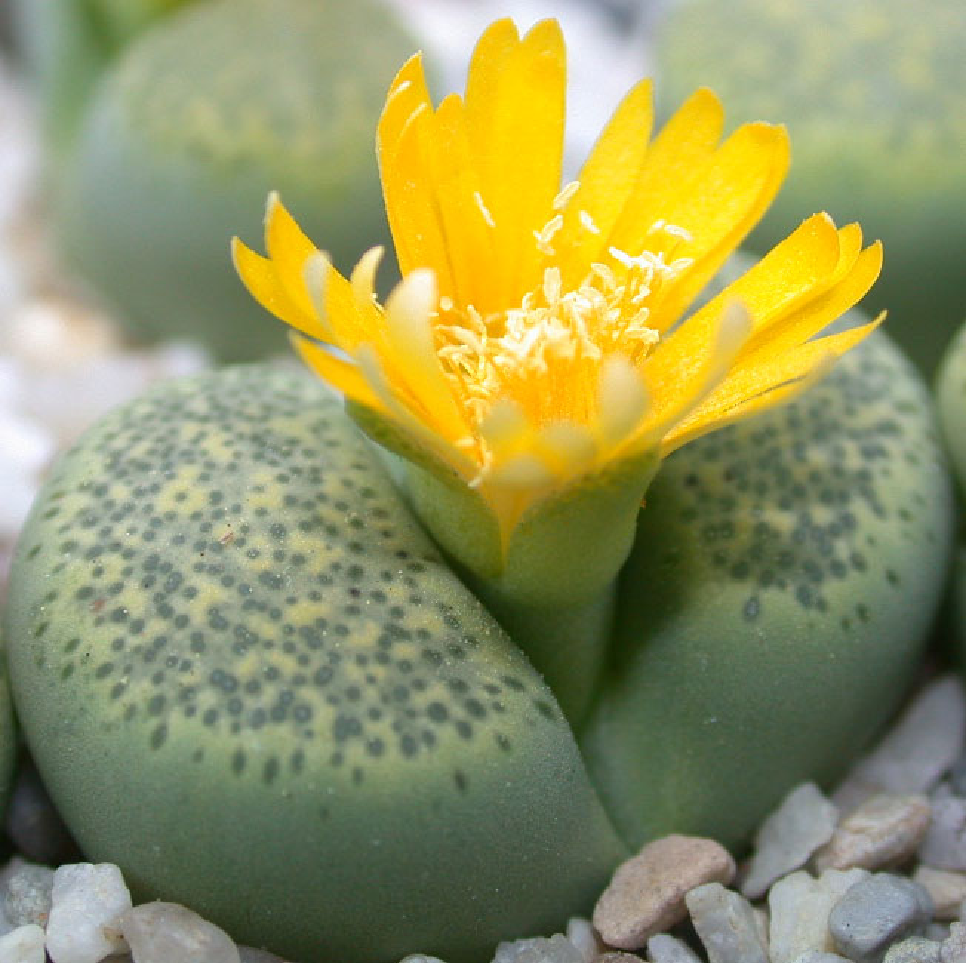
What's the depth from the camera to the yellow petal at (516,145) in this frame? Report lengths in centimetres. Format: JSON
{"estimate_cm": 7.9}
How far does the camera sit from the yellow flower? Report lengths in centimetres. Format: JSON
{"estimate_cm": 8.1}
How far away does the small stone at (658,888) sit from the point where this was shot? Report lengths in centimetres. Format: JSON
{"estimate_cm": 7.9}
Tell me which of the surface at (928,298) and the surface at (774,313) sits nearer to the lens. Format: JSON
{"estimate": "surface at (774,313)"}
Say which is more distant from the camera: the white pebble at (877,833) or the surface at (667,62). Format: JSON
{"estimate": "surface at (667,62)"}
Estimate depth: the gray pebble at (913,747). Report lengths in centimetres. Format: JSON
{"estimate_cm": 8.8}
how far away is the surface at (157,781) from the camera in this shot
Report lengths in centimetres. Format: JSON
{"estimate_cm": 7.3}
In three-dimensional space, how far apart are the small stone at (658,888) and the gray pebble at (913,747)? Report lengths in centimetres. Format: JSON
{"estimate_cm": 1.5}
